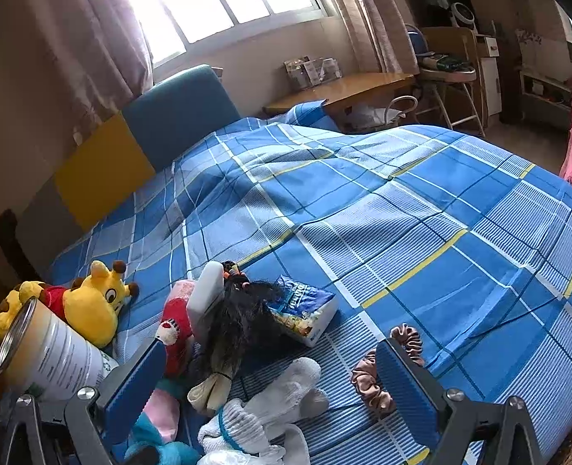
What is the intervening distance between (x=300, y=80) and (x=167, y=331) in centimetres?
128.5

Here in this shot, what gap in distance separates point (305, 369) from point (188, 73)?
103.6 cm

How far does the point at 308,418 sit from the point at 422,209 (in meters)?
0.28

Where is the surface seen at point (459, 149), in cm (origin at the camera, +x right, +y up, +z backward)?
(32.2, 16.5, -38.0)

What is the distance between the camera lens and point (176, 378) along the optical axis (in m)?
0.22

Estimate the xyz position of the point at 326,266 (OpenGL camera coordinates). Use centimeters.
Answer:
(4.8, -4.0, -29.7)

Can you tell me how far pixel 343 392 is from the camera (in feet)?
0.59

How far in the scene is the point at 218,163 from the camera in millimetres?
563

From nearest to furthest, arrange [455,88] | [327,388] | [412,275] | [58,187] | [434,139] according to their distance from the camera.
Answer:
[327,388] < [412,275] < [434,139] < [58,187] < [455,88]

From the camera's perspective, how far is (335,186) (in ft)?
1.36

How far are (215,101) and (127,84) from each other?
410mm

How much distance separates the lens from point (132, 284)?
0.39m

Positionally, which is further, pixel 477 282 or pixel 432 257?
pixel 432 257

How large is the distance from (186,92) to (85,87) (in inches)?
18.79

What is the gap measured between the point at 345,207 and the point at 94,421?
14.25 inches

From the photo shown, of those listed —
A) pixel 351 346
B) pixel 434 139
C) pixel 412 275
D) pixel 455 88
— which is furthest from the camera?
pixel 455 88

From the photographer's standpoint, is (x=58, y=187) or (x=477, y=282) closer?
(x=477, y=282)

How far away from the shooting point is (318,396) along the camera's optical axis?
0.17 m

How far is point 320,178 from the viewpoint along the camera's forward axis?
0.45m

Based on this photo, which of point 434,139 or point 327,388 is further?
point 434,139

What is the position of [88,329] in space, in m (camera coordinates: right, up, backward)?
(-0.285, -0.131, -0.268)

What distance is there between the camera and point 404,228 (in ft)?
0.95

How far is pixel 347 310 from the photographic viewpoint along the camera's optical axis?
0.24m
